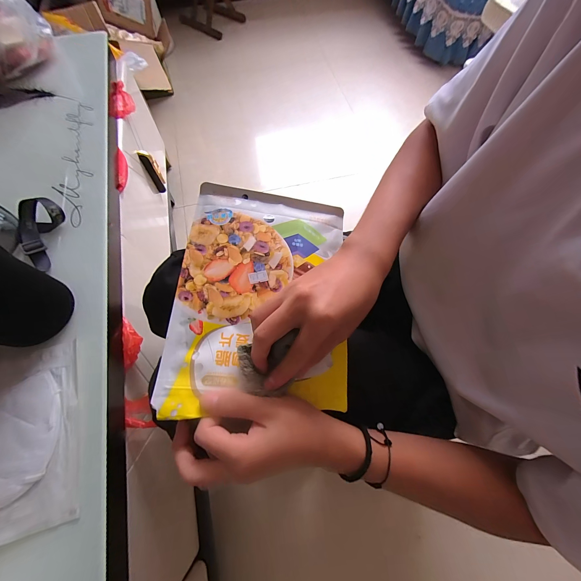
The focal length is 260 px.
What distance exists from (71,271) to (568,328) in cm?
55.0

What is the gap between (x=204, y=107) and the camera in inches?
48.96

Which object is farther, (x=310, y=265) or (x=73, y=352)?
(x=73, y=352)

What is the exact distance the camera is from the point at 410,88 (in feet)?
4.379

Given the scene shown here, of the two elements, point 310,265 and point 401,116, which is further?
point 401,116

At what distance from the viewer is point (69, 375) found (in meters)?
0.320

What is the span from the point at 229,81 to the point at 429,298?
151.3cm

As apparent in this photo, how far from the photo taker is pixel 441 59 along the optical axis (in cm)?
130.8

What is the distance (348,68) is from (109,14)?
1.062 metres

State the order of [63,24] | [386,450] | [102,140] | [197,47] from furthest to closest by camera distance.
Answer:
[197,47]
[63,24]
[102,140]
[386,450]

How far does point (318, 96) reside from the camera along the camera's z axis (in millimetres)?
1352

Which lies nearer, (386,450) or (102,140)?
(386,450)

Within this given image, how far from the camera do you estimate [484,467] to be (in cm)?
26.6

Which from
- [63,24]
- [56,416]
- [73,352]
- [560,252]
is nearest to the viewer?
[560,252]

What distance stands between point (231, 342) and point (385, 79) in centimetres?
166.5

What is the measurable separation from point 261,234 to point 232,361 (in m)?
0.144

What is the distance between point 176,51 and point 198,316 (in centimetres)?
152.1

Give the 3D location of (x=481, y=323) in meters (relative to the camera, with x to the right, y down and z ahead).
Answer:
(0.180, 0.031, 0.246)

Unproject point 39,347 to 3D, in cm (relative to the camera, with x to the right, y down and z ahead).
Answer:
(-31.6, 7.2, 32.9)

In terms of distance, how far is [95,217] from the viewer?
426 mm

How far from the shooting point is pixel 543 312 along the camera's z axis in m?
0.190

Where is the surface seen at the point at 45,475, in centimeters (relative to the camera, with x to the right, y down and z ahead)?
(-26.1, 19.8, 27.9)

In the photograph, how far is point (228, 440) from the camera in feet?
0.700
